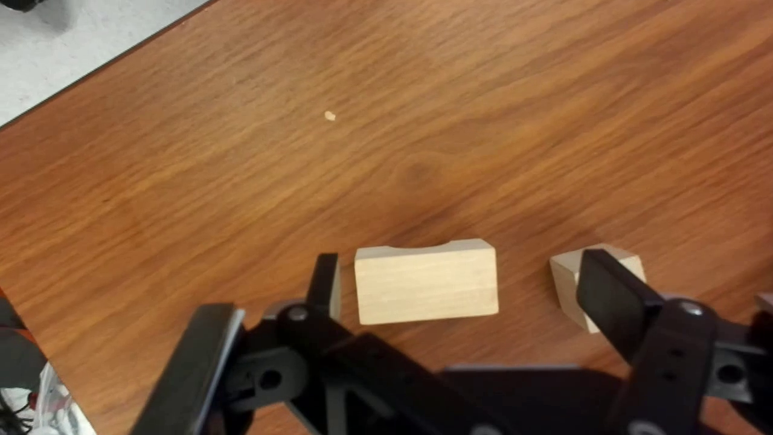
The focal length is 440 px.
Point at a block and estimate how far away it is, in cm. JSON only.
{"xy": [423, 283], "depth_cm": 19.0}
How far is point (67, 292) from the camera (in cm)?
22.8
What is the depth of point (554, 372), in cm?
9.5
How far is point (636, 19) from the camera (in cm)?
21.0
